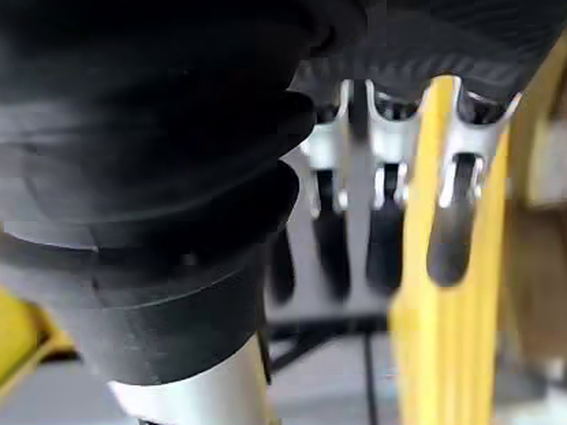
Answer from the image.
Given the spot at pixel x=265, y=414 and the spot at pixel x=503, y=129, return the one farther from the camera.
the spot at pixel x=503, y=129
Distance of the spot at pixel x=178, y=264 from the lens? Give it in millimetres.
about 61 mm
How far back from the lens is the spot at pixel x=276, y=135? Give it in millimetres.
about 63 mm
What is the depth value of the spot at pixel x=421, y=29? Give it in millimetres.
about 73 mm
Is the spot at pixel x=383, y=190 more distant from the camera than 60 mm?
yes
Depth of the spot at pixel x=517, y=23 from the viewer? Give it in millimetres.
about 70 mm
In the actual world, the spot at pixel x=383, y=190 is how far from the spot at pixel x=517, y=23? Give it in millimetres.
about 75 mm
